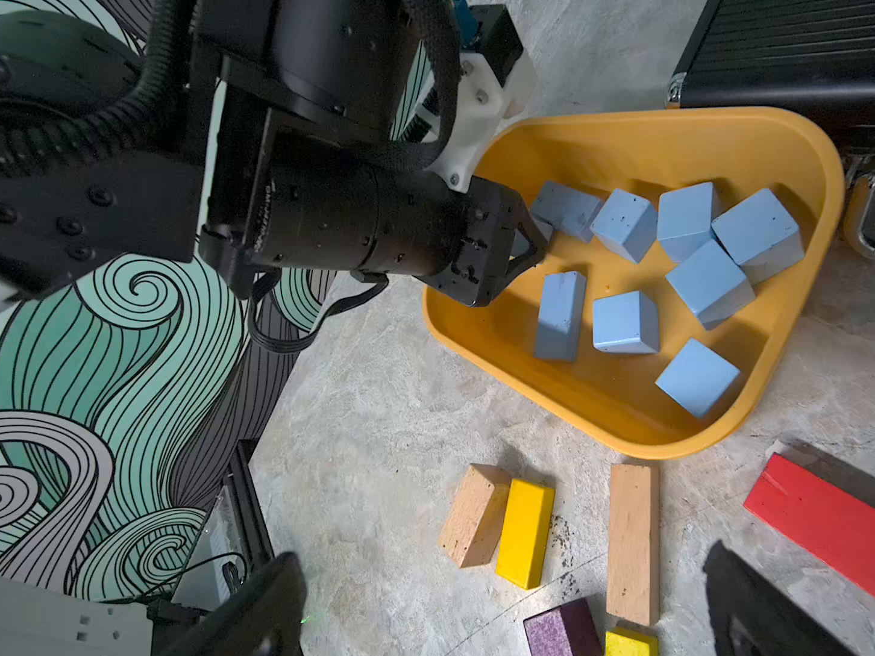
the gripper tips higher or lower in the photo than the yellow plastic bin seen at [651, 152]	lower
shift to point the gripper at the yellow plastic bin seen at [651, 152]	0.095 m right / 0.073 m up
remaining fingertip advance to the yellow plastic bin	0.213 m
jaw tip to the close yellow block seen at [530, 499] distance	0.182 m
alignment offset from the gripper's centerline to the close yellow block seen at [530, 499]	0.023 m right / 0.119 m down
